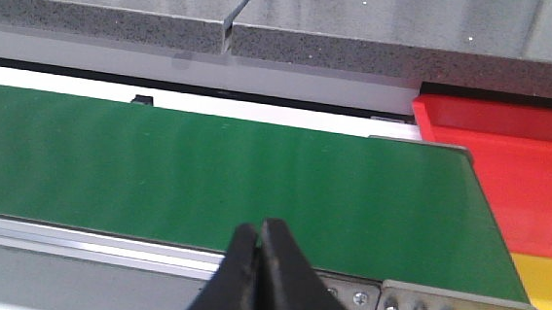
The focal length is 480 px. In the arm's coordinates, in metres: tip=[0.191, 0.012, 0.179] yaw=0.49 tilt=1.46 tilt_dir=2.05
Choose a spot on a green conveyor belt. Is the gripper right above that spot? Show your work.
Green conveyor belt: pixel (374, 208)
Where the gripper would land: below the image
Error right in the image ≈ 0.074 m
Error up in the image ≈ 0.154 m
Image right, in the arm's axes = (cos(yaw), sin(yaw)) = (cos(0.49), sin(0.49)) = (0.882, 0.471)
Image up, in the arm's axes = (-sin(yaw), cos(yaw)) = (-0.471, 0.882)
Move = error right · image right + error up · image up = 0.074 · (0.882, 0.471) + 0.154 · (-0.471, 0.882) = (-0.007, 0.171) m
Target = tip + move = (0.191, 0.012) + (-0.007, 0.171) = (0.184, 0.183) m
Length of the move = √((-0.007)² + 0.171²) = 0.171 m
Lined up (within 0.02 m)? 0.171 ≥ 0.02, so no
